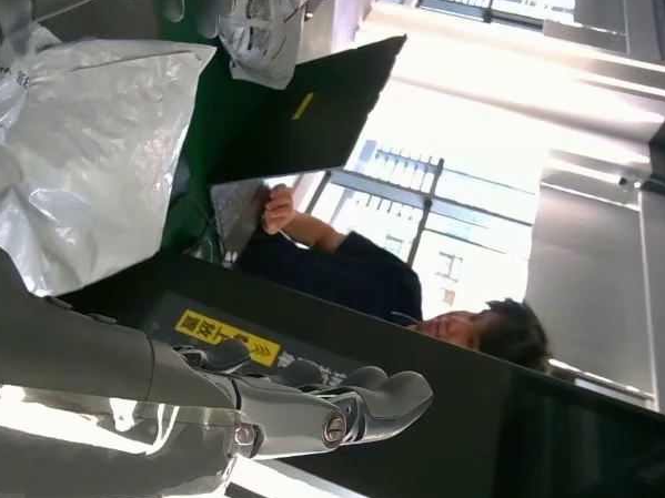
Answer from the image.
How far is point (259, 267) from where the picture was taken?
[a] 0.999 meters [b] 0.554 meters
a

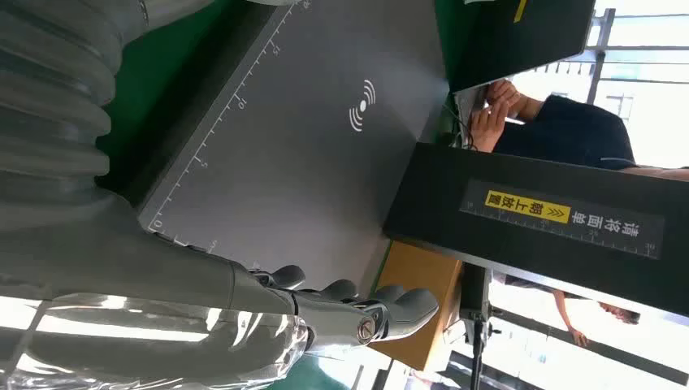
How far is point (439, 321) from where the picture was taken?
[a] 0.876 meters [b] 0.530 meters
b

